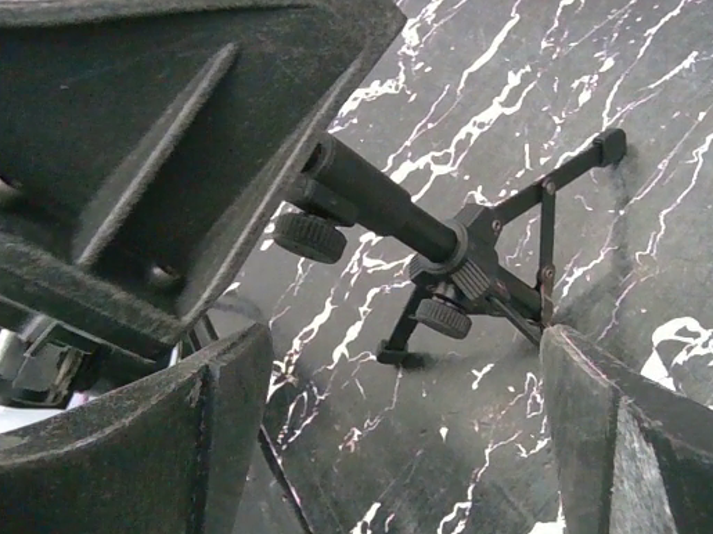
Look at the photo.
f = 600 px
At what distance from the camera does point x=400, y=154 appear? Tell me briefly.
Point x=400, y=154 is at a depth of 41.0 cm.
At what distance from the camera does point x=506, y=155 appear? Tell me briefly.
Point x=506, y=155 is at a depth of 34.4 cm.
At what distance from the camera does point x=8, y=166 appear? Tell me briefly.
Point x=8, y=166 is at a depth of 10.8 cm.
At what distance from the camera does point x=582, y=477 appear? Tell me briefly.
Point x=582, y=477 is at a depth of 10.6 cm.
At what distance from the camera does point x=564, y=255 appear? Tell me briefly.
Point x=564, y=255 is at a depth of 29.1 cm.
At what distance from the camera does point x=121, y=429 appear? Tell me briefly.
Point x=121, y=429 is at a depth of 8.6 cm.
